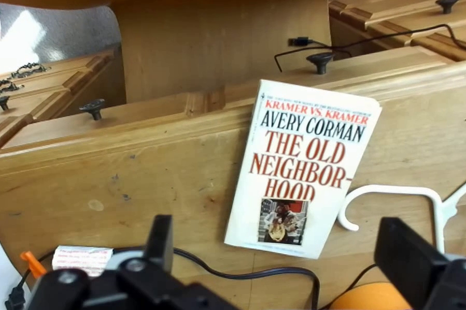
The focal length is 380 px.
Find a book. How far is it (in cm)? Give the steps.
Pixel: (300, 165)
Opposite edges: (242, 158), (350, 183)
Apparent span = sqrt((350 - 242)^2 + (183 - 158)^2) = 111 px
Physical span: about 10.6 cm
Depth = focal length * physical span / apparent span = 380 * 10.6 / 111 = 36.3 cm
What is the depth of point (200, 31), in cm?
64.8
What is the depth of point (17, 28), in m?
1.037
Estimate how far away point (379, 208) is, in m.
0.405
